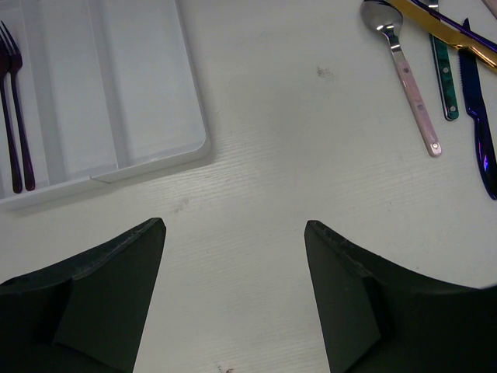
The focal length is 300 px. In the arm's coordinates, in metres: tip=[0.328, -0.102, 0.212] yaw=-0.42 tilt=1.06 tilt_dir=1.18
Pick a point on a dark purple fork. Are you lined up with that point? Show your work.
Dark purple fork: at (14, 54)
Spot straight below the gripper: (249, 236)
Error right in the picture ~ -0.299 m
Error up in the picture ~ 0.225 m
Picture right, in the arm's axes = (cos(yaw), sin(yaw)) = (cos(-0.42), sin(-0.42)) = (0.913, -0.408)
Picture up, in the arm's axes = (-sin(yaw), cos(yaw)) = (0.408, 0.913)
Move = error right * picture right + error up * picture up = -0.299 * (0.913, -0.408) + 0.225 * (0.408, 0.913) = (-0.181, 0.327) m
Target = tip + move = (0.328, -0.102) + (-0.181, 0.327) = (0.147, 0.225) m
Length of the move = sqrt((-0.181)**2 + 0.327**2) = 0.374 m
Lined up (within 0.02 m)? 0.374 >= 0.02, so no
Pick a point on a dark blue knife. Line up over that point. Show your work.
Dark blue knife: at (471, 88)
Spot straight below the gripper: (249, 236)
Error right in the picture ~ 0.253 m
Error up in the picture ~ 0.165 m
Picture right, in the arm's axes = (cos(yaw), sin(yaw)) = (cos(-0.42), sin(-0.42)) = (0.913, -0.408)
Picture up, in the arm's axes = (-sin(yaw), cos(yaw)) = (0.408, 0.913)
Move = error right * picture right + error up * picture up = 0.253 * (0.913, -0.408) + 0.165 * (0.408, 0.913) = (0.298, 0.047) m
Target = tip + move = (0.328, -0.102) + (0.298, 0.047) = (0.626, -0.055) m
Length of the move = sqrt(0.298**2 + 0.047**2) = 0.302 m
Lined up already (within 0.02 m)? 0.302 >= 0.02, so no
